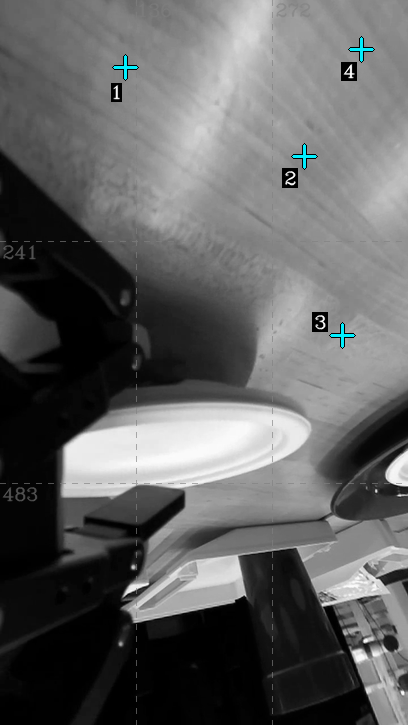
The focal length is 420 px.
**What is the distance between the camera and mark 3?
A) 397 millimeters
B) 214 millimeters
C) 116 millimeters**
B)

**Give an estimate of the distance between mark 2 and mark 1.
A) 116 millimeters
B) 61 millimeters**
B)

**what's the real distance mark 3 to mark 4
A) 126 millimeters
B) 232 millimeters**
A)

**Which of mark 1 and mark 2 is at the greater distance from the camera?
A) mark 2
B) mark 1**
A)

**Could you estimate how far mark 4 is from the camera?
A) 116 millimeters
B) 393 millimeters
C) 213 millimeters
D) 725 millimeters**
A)

